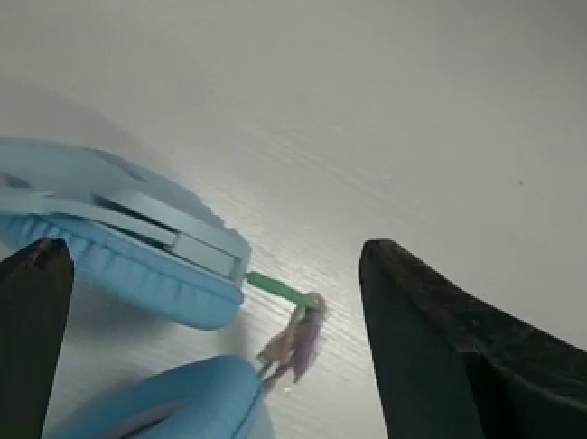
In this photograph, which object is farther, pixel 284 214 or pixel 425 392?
pixel 284 214

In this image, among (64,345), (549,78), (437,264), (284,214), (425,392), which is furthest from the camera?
(549,78)

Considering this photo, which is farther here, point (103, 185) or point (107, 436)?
point (107, 436)

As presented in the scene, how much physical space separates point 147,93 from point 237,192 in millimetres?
74

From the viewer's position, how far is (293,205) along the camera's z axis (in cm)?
41.0

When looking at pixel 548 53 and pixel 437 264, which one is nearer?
pixel 437 264

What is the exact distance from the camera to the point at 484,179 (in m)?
0.480

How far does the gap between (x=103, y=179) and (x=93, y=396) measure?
12.2 centimetres

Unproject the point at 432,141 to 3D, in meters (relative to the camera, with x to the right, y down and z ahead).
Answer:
(0.089, -0.051, 0.465)

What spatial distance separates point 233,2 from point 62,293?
30.5 cm

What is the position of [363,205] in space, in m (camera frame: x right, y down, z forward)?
(0.042, -0.009, 0.432)

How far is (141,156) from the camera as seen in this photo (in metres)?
0.371

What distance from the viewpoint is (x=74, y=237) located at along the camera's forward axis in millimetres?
262

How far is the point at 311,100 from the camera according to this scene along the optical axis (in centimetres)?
42.6

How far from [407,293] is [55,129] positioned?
279mm

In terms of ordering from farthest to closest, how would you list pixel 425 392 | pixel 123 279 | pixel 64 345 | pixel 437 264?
pixel 437 264 > pixel 64 345 > pixel 123 279 > pixel 425 392

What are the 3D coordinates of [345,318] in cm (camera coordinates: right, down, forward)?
(2.9, 5.6, 41.4)

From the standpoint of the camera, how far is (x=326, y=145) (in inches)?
16.77

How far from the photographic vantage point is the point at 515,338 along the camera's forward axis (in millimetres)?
94

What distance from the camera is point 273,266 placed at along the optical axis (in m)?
0.398

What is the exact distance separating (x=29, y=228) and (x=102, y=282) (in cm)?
3.5

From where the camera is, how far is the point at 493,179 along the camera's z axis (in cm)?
48.3

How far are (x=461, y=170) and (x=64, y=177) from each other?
0.921 ft
